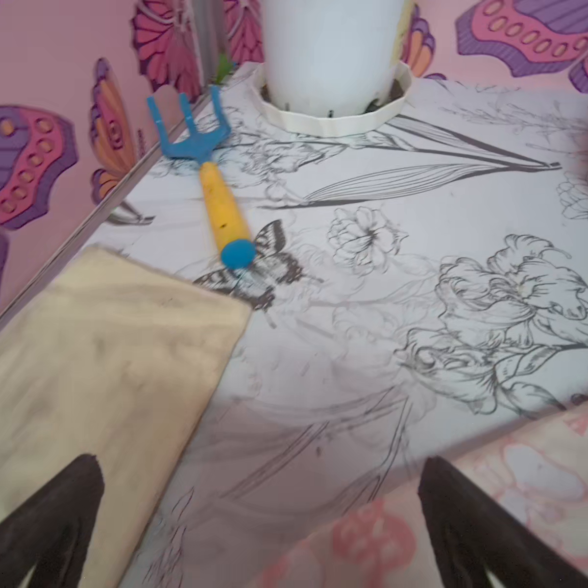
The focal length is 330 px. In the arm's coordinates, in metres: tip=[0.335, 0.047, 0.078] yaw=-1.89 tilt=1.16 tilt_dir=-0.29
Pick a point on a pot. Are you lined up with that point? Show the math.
Pot: at (333, 61)
Spot straight below the gripper: (273, 512)
Offset right in the picture ≈ 0.060 m
Offset up in the picture ≈ 0.303 m
Picture right, in the arm's axes = (cos(yaw), sin(yaw)) = (cos(-1.89), sin(-1.89)) = (-0.314, -0.949)
Picture up, in the arm's axes = (-sin(yaw), cos(yaw)) = (0.949, -0.314)
Move = offset right * picture right + offset up * picture up = 0.060 * (-0.314, -0.949) + 0.303 * (0.949, -0.314) = (0.269, -0.152) m
Goal = tip + move = (0.335, 0.047) + (0.269, -0.152) = (0.604, -0.105) m
Distance to move = sqrt(0.269^2 + (-0.152)^2) = 0.309 m
Lined up (within 0.02 m)? 0.309 >= 0.02, so no
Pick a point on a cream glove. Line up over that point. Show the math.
Cream glove: at (73, 396)
Spot straight below the gripper: (273, 512)
Offset right in the picture ≈ -0.108 m
Offset up in the picture ≈ 0.051 m
Picture right, in the arm's axes = (cos(yaw), sin(yaw)) = (cos(-1.89), sin(-1.89)) = (-0.314, -0.949)
Picture up, in the arm's axes = (-sin(yaw), cos(yaw)) = (0.949, -0.314)
Move = offset right * picture right + offset up * picture up = -0.108 * (-0.314, -0.949) + 0.051 * (0.949, -0.314) = (0.082, 0.086) m
Goal = tip + move = (0.335, 0.047) + (0.082, 0.086) = (0.417, 0.133) m
Distance to move = sqrt(0.082^2 + 0.086^2) = 0.119 m
Lined up before moving (within 0.02 m)? 0.119 >= 0.02, so no
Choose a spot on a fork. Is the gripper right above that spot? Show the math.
Fork: at (222, 204)
Spot straight below the gripper: (273, 512)
Offset right in the picture ≈ -0.034 m
Offset up in the picture ≈ 0.179 m
Picture right, in the arm's axes = (cos(yaw), sin(yaw)) = (cos(-1.89), sin(-1.89)) = (-0.314, -0.949)
Picture up, in the arm's axes = (-sin(yaw), cos(yaw)) = (0.949, -0.314)
Move = offset right * picture right + offset up * picture up = -0.034 * (-0.314, -0.949) + 0.179 * (0.949, -0.314) = (0.181, -0.024) m
Goal = tip + move = (0.335, 0.047) + (0.181, -0.024) = (0.516, 0.023) m
Distance to move = sqrt(0.181^2 + (-0.024)^2) = 0.183 m
Lined up (within 0.02 m)? 0.183 >= 0.02, so no
